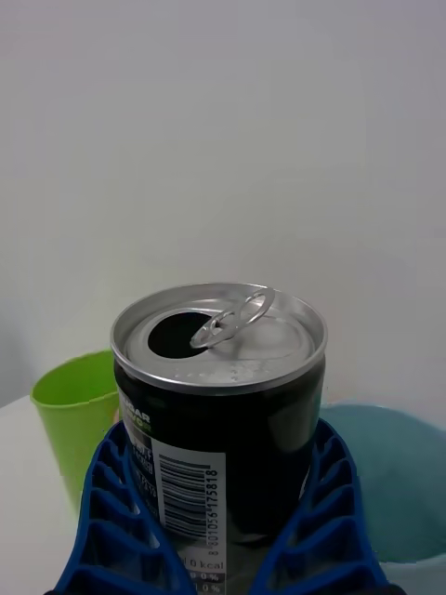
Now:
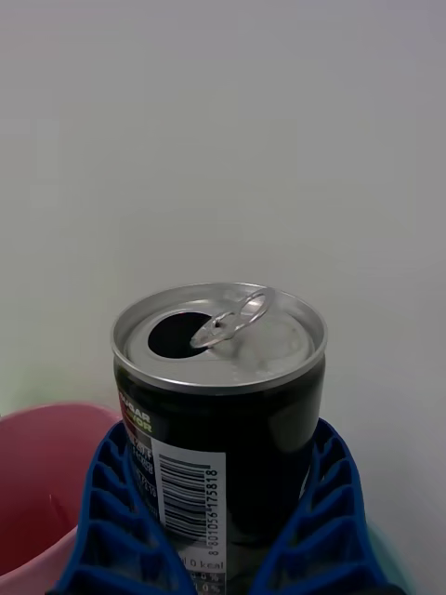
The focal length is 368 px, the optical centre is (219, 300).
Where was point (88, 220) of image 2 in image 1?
[234, 235]
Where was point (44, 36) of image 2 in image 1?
[216, 117]
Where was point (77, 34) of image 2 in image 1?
[239, 115]
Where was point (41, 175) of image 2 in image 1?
[202, 204]
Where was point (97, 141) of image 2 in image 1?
[246, 182]
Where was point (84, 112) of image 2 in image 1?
[238, 163]
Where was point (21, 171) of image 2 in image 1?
[187, 202]
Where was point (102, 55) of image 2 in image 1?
[256, 127]
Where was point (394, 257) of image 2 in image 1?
out of view
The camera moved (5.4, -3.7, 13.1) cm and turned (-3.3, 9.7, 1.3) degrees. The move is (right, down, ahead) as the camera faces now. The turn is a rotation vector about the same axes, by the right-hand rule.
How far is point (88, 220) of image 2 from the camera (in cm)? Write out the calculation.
Same point in image 1: (234, 235)
Lens distortion: small
Without the rotation = (234, 235) rotated by (3.3, -9.7, -1.3) degrees = (169, 213)
Disparity in x = 169 - 88 = 81 px
Pixels from centre = 169 - 219 = -50 px
Depth = (focal length * move right - pixels from centre * move ahead) / disparity = (368 * 5.4 - (-50) * 13.1) / 81 = (1987.2 - (-655)) / 81 = 2642.2 / 81 = 32.6 cm
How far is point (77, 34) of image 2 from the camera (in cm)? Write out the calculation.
Same point in image 1: (239, 115)
Lens distortion: too large to triangulate
Depth: about 26.4 cm
